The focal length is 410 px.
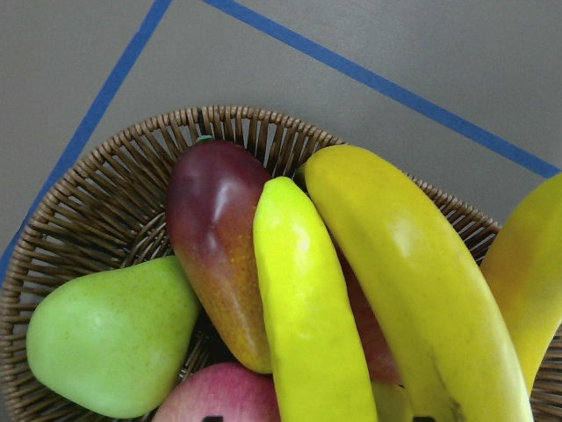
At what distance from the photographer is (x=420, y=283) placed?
140 millimetres

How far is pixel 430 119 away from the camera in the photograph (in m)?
0.270

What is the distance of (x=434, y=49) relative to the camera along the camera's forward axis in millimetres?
274

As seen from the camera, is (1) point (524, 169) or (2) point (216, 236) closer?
(2) point (216, 236)

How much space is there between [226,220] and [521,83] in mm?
226

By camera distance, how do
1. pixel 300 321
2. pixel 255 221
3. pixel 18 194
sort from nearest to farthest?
pixel 300 321 → pixel 255 221 → pixel 18 194

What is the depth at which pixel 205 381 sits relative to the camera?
0.189 metres

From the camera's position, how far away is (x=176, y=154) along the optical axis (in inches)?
9.27

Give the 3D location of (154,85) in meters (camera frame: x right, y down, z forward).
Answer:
(-0.083, -0.081, 0.266)

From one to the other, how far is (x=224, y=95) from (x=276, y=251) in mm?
145

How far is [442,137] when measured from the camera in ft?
0.883

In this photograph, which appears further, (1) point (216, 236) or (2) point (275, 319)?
(1) point (216, 236)

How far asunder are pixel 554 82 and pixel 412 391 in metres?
0.242

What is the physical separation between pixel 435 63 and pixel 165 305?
229mm

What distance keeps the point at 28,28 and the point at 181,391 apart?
249 millimetres

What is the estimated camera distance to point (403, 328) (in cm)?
14.6

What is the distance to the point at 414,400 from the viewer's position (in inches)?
5.86

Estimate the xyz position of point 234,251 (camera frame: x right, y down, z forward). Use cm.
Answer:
(-2.1, 1.9, 18.5)

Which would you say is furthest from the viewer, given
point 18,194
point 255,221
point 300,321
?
point 18,194

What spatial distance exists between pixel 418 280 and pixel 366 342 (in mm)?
51

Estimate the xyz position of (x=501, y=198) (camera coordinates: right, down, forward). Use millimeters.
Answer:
(145, -7, 267)

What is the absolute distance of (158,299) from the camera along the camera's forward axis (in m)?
0.199

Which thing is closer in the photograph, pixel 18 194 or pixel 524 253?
pixel 524 253
